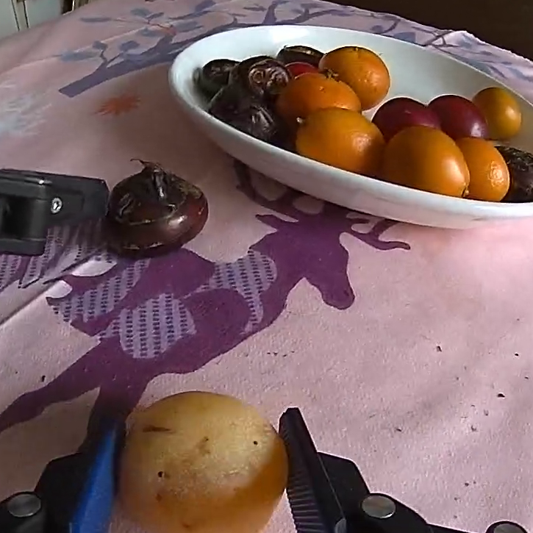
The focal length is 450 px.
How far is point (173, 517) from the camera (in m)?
0.10
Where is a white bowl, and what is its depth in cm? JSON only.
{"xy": [419, 72], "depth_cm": 29.9}
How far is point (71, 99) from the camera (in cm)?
30.1
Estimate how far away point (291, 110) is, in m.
0.20
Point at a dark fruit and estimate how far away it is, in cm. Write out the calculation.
Position in the image: (157, 211)
Endpoints: (132, 255), (176, 175)
Apparent size = √((176 - 132)² + (255 - 175)²) = 91 px
Physical size ≈ 3.8 cm
Depth = focal length × physical size / apparent size = 450 × 3.8 / 91 = 18.8 cm
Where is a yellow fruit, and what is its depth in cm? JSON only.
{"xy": [202, 464], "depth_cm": 9.6}
